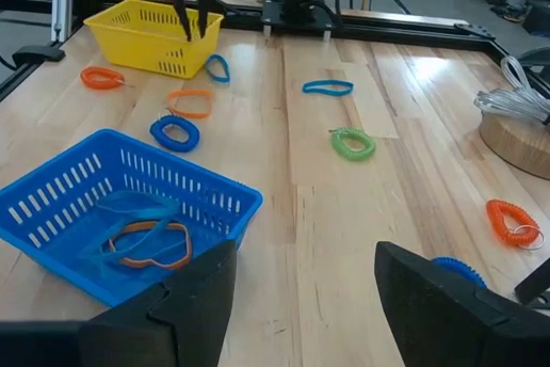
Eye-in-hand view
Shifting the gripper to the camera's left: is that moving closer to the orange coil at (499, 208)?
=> no
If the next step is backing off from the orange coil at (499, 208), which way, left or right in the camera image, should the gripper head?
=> left
